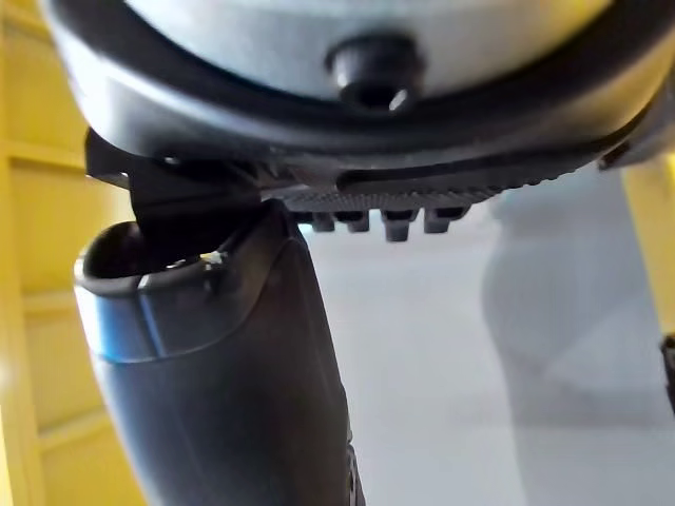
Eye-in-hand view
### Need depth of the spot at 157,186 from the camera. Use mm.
70 millimetres

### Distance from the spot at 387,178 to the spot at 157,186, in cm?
5.1 centimetres

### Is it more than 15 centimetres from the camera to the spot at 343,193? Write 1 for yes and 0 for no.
0

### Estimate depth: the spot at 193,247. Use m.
0.072 metres

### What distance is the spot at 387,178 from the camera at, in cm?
7.3 centimetres

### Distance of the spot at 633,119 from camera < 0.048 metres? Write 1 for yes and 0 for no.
0

